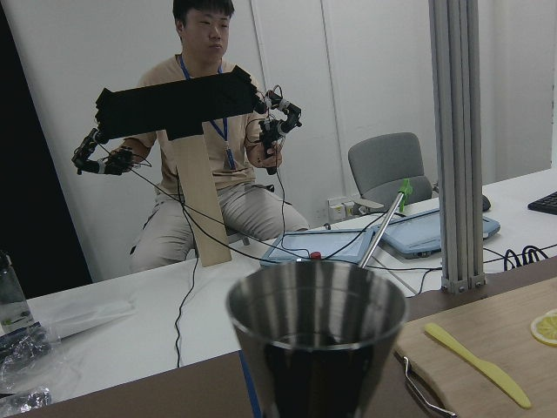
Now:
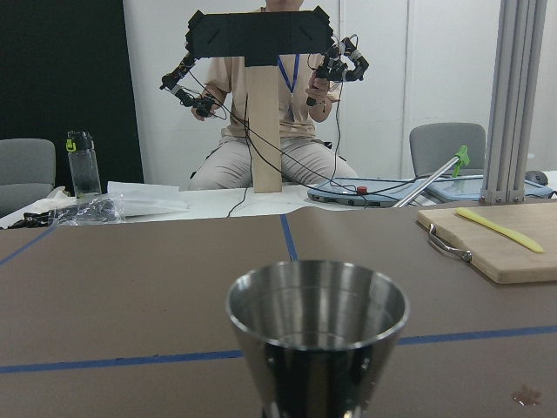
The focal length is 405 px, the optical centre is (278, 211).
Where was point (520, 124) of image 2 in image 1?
[472, 212]
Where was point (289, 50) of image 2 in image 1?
[213, 117]
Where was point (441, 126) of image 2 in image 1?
[377, 142]
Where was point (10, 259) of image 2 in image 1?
out of view
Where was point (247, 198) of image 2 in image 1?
[197, 280]
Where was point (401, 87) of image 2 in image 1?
[330, 101]
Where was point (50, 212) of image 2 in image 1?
out of view
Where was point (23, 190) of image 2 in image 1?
out of view
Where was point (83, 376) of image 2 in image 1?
out of view
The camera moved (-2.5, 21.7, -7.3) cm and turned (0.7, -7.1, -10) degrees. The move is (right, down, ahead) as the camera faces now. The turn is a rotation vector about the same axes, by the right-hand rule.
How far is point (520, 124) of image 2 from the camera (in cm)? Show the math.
Match in image 1: (472, 212)
Lens distortion: small
Corrected for the turn = (472, 212) rotated by (-0.7, 7.1, 10) degrees = (534, 258)
Shift in y = 258 − 124 = 134 px
Pixels from centre = 258 − 211 = 47 px
Depth = (focal length × move down − pixels from centre × move ahead) ÷ shift = (405 × 21.7 − 47 × (-7.3)) ÷ 134 = (8788.5 − (-343.1)) ÷ 134 = 9131.6 ÷ 134 = 68.1 cm
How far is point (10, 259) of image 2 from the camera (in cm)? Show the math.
Match in image 1: out of view, so can't triangulate
Estimated depth ≈ 57.1 cm
